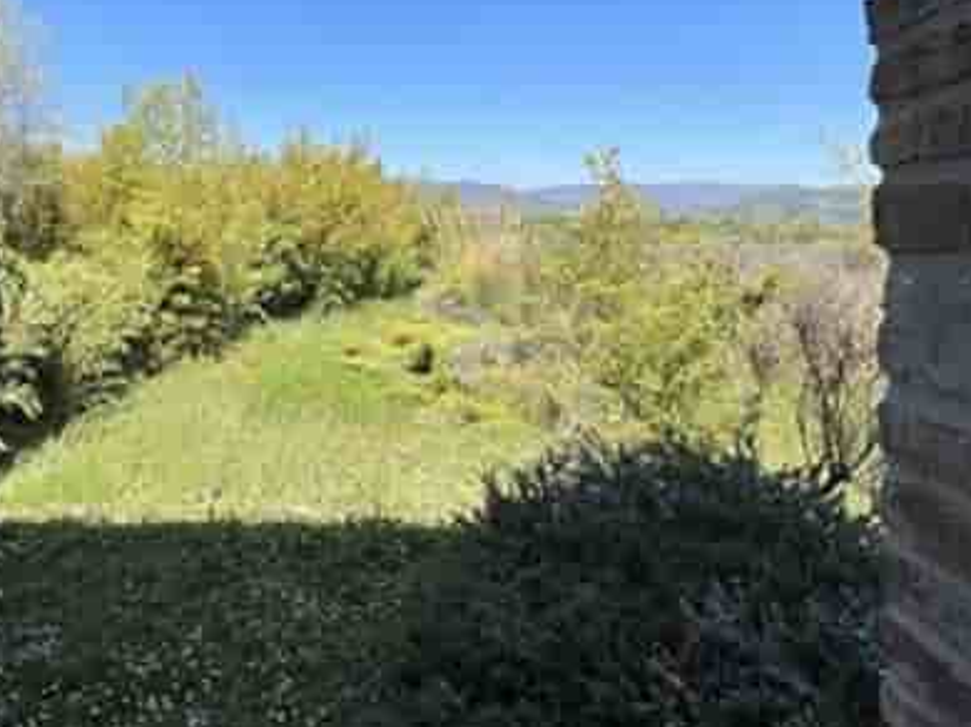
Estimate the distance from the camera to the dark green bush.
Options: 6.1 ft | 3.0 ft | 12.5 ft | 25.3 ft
12.5 ft

